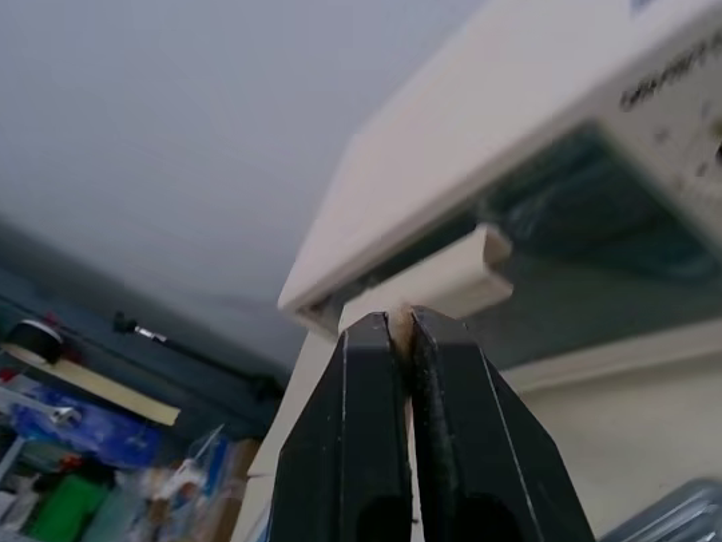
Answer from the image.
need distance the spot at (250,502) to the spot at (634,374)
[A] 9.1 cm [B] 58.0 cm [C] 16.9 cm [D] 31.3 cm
B
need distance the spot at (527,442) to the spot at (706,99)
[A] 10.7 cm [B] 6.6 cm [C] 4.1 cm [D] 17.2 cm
D
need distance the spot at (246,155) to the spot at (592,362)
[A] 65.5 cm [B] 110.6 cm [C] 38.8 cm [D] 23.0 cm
A
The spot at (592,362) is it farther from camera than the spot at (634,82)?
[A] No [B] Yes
B
